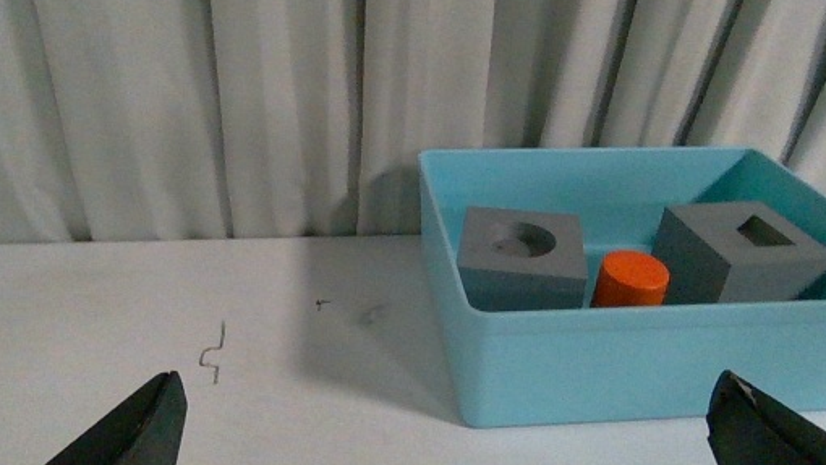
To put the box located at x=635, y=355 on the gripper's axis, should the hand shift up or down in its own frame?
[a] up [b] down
[b] down
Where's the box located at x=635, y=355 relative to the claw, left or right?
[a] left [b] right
[b] right
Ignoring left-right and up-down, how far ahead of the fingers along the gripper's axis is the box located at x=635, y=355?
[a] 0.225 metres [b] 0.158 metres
[a] 0.225 metres
